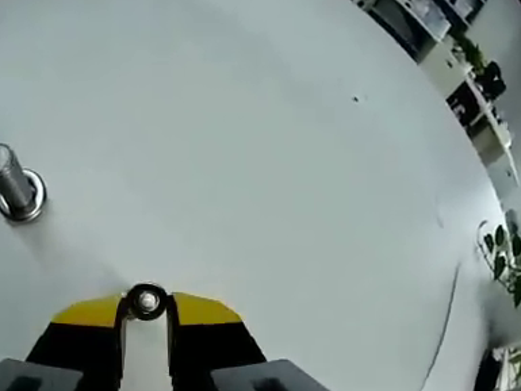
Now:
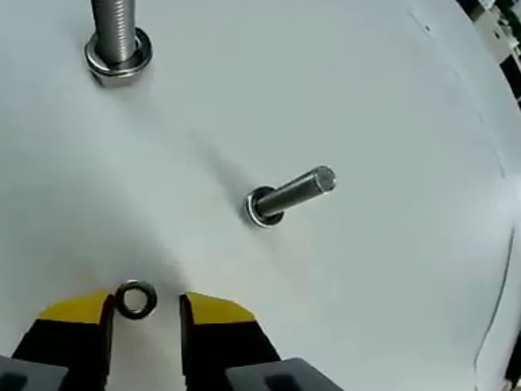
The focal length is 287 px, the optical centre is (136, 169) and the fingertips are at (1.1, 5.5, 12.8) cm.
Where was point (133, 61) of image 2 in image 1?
[31, 206]
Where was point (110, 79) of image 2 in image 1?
[16, 221]
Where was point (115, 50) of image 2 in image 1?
[16, 199]
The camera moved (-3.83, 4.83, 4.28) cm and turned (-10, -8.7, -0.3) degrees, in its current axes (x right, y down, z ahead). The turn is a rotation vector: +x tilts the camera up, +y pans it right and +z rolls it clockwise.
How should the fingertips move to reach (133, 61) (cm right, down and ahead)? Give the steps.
Same point in image 1: (31, 206)
Lens distortion: too large to triangulate
Depth ≈ 14.2 cm
Right of the camera ≈ -0.1 cm
Down from the camera ≈ -5.6 cm
Offset = (right, down, depth) − fingertips = (-0.1, -5.6, 14.2) − (1.1, 5.5, 12.8) = (-1.2, -11.1, 1.4) cm
Between the fingers? no
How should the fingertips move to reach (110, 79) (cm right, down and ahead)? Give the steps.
Same point in image 1: (16, 221)
Lens distortion: too large to triangulate
Depth ≈ 14.7 cm
Right of the camera ≈ -1.4 cm
Down from the camera ≈ -4.8 cm
Offset = (right, down, depth) − fingertips = (-1.4, -4.8, 14.7) − (1.1, 5.5, 12.8) = (-2.5, -10.3, 1.9) cm
Between the fingers? no
